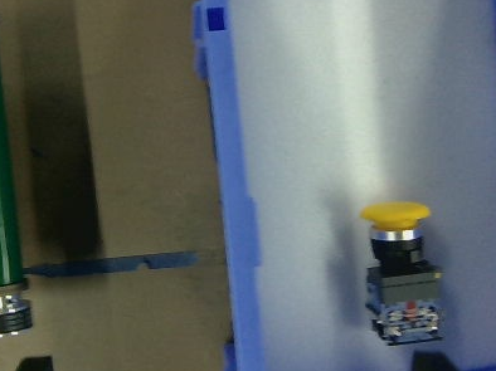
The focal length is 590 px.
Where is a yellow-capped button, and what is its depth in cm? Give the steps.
Location: (394, 214)
Opposite edges: (360, 215), (428, 215)
Size in the image = 428 - 360 = 68 px
Physical size ≈ 3.7 cm
Depth = focal length * physical size / size in the image = 590 * 3.7 / 68 = 32.1 cm
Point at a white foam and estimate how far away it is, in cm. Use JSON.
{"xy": [369, 84], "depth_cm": 36.3}
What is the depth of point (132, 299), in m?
0.394
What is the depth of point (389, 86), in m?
0.363
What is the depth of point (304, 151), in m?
0.362
